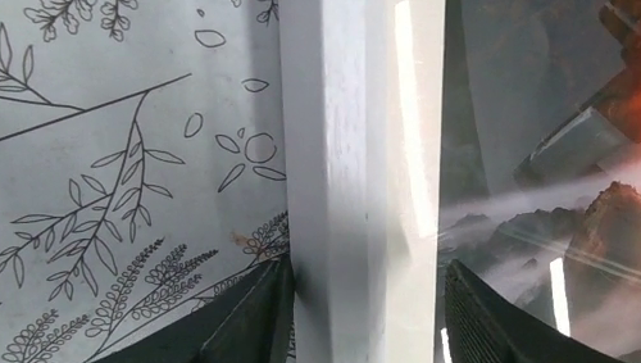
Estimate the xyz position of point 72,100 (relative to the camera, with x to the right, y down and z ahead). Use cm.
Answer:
(-5.3, -1.7, 12.4)

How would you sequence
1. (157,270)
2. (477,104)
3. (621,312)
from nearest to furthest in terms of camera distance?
(157,270) → (477,104) → (621,312)

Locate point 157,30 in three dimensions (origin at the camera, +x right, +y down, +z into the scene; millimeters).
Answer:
(-36, -34, 127)

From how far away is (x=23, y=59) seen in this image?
0.388 ft

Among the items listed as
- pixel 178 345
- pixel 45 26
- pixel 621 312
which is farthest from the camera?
pixel 621 312

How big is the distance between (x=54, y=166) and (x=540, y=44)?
0.457ft

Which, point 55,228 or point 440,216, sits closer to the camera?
point 55,228

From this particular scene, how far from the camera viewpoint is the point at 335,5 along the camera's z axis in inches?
5.13

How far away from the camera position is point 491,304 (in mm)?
101

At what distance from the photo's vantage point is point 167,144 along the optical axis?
134 mm

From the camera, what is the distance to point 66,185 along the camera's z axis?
12.7 centimetres

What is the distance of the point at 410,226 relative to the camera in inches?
6.12

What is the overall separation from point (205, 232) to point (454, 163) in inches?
2.98

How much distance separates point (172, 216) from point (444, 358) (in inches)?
4.06

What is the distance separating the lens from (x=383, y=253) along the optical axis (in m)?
0.152

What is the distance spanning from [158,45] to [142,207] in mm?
38

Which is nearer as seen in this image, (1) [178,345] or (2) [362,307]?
(1) [178,345]

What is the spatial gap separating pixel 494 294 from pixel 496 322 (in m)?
0.018

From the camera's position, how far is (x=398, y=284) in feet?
0.517

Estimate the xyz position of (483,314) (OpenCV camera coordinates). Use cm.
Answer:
(2.9, 2.4, 9.6)

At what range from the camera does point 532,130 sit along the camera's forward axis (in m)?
0.176

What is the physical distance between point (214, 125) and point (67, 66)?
1.32 inches

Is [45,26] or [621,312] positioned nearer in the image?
[45,26]
